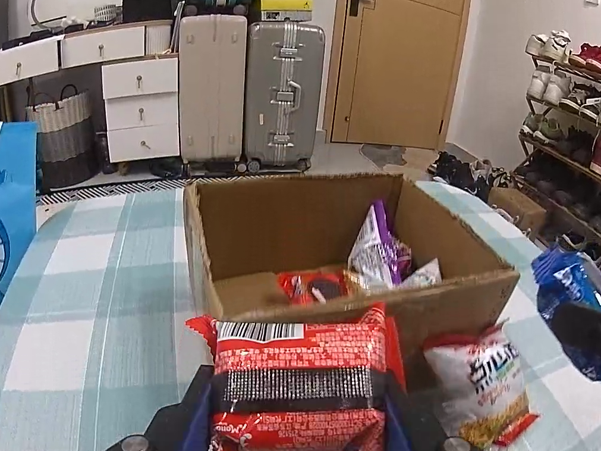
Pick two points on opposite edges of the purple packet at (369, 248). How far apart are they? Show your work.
True size ≈ 4.7 cm
Edges: (349, 255), (395, 240)
Size in the image = √((395 − 349)² + (255 − 240)²) = 48 px
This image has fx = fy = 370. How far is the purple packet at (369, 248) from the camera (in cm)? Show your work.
Distance from the camera = focal length × true size ÷ size in the image = 370 × 4.7 ÷ 48 = 36.2 cm
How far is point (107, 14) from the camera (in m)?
1.530
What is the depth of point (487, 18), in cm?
219.0
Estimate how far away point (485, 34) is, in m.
2.274
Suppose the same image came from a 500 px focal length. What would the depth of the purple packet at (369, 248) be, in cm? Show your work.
Distance from the camera = focal length × true size ÷ size in the image = 500 × 4.7 ÷ 48 = 49.0 cm
